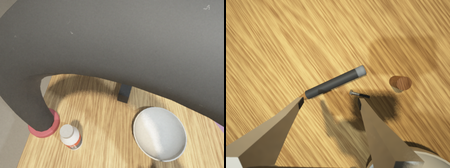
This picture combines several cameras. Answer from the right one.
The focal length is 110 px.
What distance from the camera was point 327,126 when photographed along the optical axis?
8.74 inches

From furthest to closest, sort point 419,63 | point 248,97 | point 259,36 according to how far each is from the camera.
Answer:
point 248,97 > point 259,36 > point 419,63

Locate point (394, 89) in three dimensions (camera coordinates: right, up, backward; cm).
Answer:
(10.1, -0.9, -19.4)

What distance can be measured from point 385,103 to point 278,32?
24.7 cm

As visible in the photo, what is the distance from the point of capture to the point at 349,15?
0.632ft

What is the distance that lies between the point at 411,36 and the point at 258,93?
31.8 cm

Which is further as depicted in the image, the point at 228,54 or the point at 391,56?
the point at 228,54

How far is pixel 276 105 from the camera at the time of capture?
23.5cm

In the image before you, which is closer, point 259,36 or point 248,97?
point 259,36

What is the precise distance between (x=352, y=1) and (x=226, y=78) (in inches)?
12.29

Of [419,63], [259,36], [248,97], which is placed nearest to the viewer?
[419,63]

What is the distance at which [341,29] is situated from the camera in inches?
7.77

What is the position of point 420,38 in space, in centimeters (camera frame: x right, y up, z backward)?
(13.4, 7.5, -18.0)

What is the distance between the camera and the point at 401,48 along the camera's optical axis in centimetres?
18.6

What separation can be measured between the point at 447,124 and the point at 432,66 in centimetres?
10.5

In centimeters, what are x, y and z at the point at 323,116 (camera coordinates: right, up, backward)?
(-3.0, -6.6, -22.1)

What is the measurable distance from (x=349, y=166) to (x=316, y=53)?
0.784 ft

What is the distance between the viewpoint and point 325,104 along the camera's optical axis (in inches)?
8.56

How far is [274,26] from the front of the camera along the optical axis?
8.51 inches

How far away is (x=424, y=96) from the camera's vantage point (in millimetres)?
188

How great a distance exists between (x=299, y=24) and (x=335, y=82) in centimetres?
13.1

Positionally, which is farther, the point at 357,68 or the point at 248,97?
the point at 248,97

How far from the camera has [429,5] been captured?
17.3 centimetres
